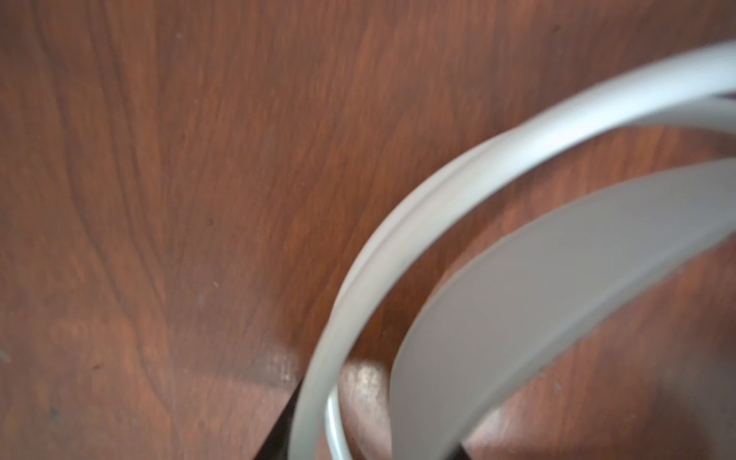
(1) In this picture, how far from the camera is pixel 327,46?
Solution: roughly 0.07 metres
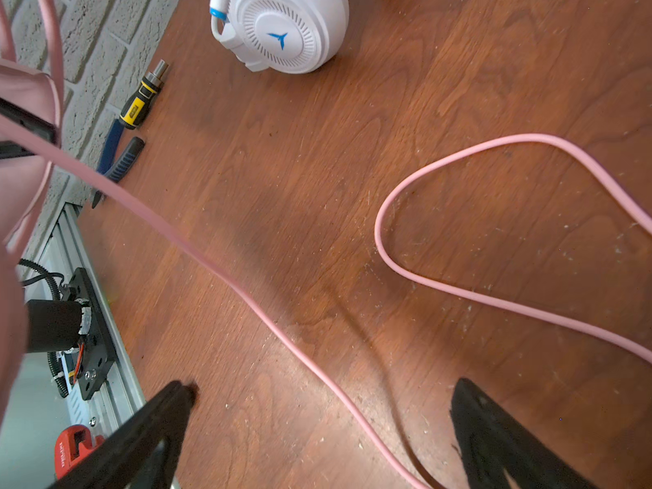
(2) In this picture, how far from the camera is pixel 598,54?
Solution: roughly 0.15 metres
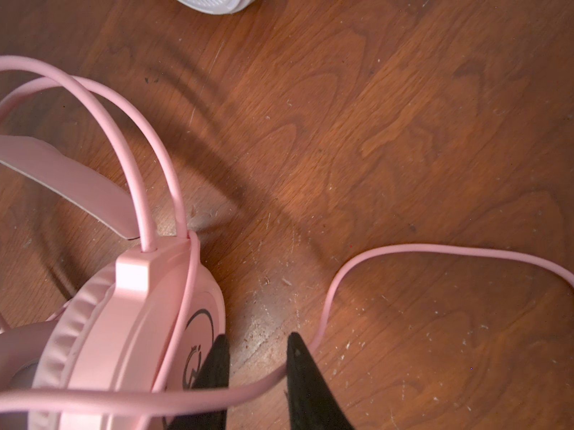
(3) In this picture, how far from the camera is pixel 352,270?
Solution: roughly 0.16 metres
